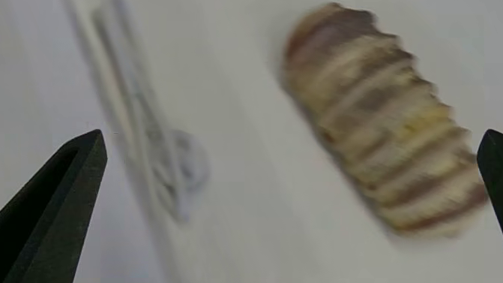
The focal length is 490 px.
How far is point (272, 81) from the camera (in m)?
0.325
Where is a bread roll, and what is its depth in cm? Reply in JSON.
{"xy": [381, 157], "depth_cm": 28.3}
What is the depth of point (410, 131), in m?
0.281
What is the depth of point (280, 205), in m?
0.302
